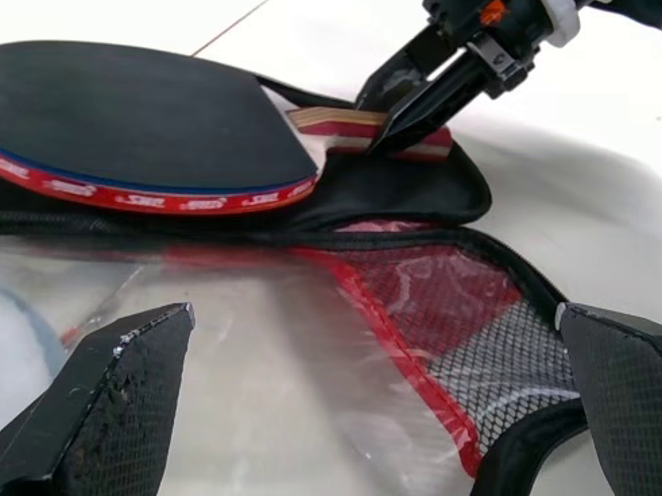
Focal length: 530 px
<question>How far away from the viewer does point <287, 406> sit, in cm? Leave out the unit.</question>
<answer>20.3</answer>
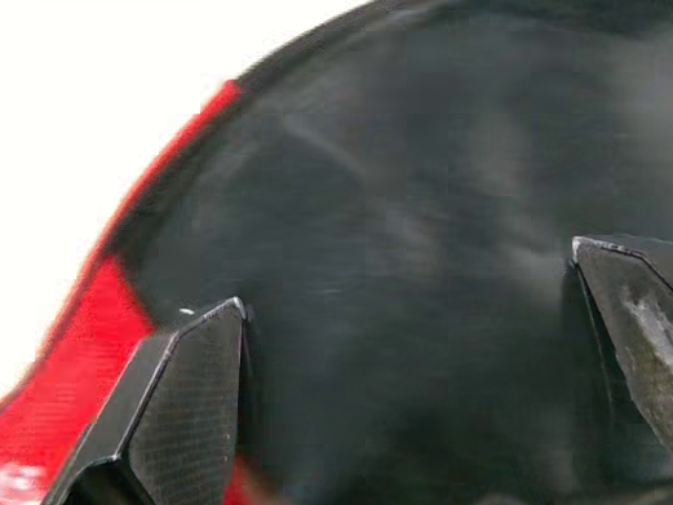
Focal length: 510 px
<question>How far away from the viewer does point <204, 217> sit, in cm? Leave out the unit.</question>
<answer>10.5</answer>
